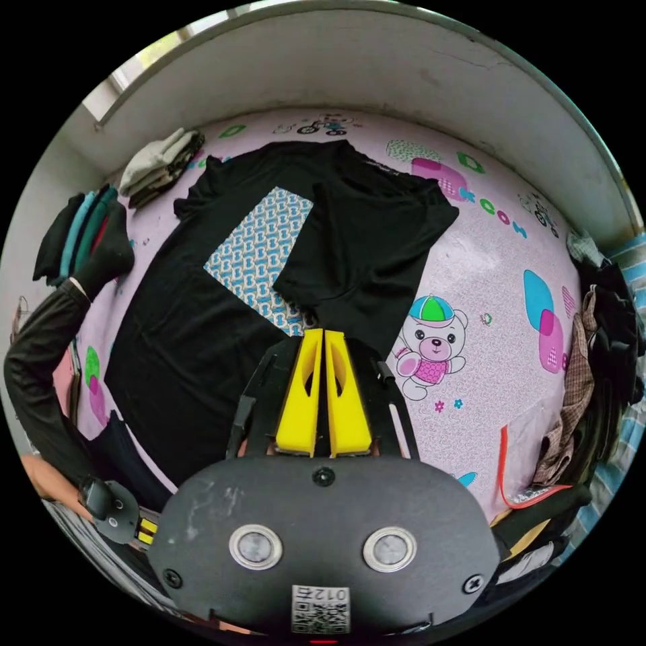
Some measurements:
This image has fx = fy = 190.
**how far away is the spot at (437, 375) from the camera in this shot
(in cm)**
~20.1 cm

**how far away is the spot at (407, 392) from the camera in this shot
(in cm)**
~20.1 cm

**how far away is the spot at (281, 188) from the camera in this shot
(in cm)**
~25.2 cm

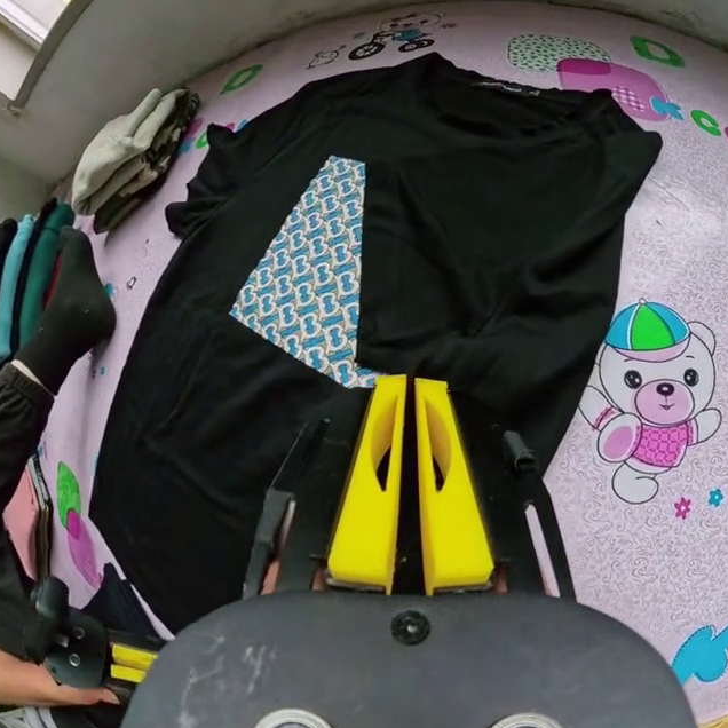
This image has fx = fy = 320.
**how far away is the spot at (207, 426) from the camera in this shot
(in cm)**
~25.9 cm

**how far away is the spot at (167, 541) from the camera in this shot
(in cm)**
~26.1 cm

**how far away is the spot at (191, 350) from the camera in this shot
(in cm)**
~28.4 cm

